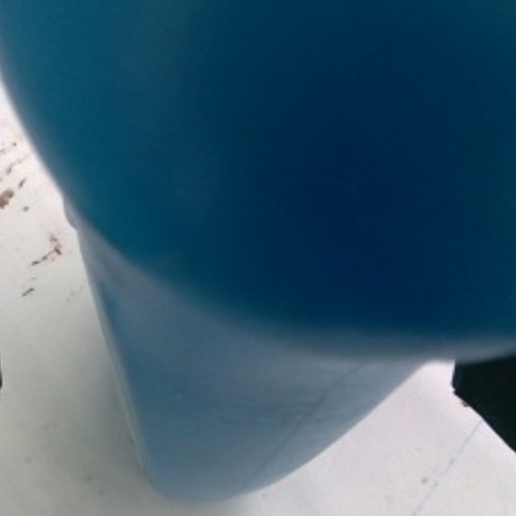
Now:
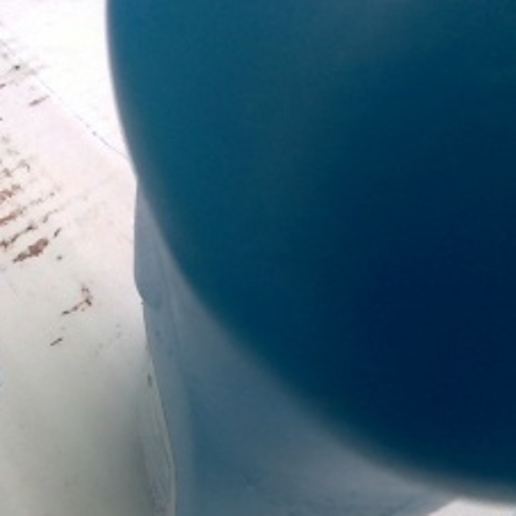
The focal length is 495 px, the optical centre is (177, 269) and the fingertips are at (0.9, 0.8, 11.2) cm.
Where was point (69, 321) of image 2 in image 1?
[39, 271]
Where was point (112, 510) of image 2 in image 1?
[92, 448]
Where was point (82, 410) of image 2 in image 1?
[57, 356]
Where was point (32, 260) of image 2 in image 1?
out of view
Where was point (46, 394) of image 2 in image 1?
[20, 343]
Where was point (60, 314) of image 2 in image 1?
[30, 265]
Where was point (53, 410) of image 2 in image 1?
[28, 358]
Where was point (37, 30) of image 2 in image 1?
out of view
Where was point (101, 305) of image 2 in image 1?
[70, 253]
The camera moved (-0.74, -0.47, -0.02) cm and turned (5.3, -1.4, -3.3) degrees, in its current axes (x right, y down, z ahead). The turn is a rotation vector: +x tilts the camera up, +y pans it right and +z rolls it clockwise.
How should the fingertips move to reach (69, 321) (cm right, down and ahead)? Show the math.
In image 1: (39, 271)
Lens distortion: small
Without the rotation = (39, 271) rotated by (-5.3, 1.4, 3.3) degrees = (50, 309)
Shift in x = 50 − 69 = -19 px
Pixels from centre = 50 − 177 = -127 px
Depth = (focal length × move right − pixels from centre × move ahead) / shift = (495 × (-0.74) − (-127) × (-0.02)) / (-19) = (-366.3 − 2.54) / (-19) = -368.84 / (-19) = 19.4 cm
Right of the camera = (x − centre x) × depth / focal length = (69 − 177) × 19.4 / 495 = -4.2 cm
Down from the camera = (y − centre y) × depth / focal length = (321 − 269) × 19.4 / 495 = 2.0 cm
From the fingertips = (right, down, depth) − fingertips = (-4.2, 2.0, 19.4) − (0.9, 0.8, 11.2) = (-5.1, 1.2, 8.2) cm
Is that point where the fingertips would close? no
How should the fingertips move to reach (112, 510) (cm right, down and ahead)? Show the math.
In image 1: (92, 448)
Lens distortion: small
Without the rotation = (92, 448) rotated by (-5.3, 1.4, 3.3) degrees = (90, 496)
Shift in x = 90 − 112 = -22 px
Pixels from centre = 90 − 177 = -87 px
Depth = (focal length × move right − pixels from centre × move ahead) / shift = (495 × (-0.74) − (-87) × (-0.02)) / (-22) = (-366.3 − 1.74) / (-22) = -368.04 / (-22) = 16.7 cm
Right of the camera = (x − centre x) × depth / focal length = (112 − 177) × 16.7 / 495 = -2.2 cm
Down from the camera = (y − centre y) × depth / focal length = (510 − 269) × 16.7 / 495 = 8.1 cm
From the fingertips = (right, down, depth) − fingertips = (-2.2, 8.1, 16.7) − (0.9, 0.8, 11.2) = (-3.1, 7.3, 5.5) cm
Is that point where the fingertips would close? no
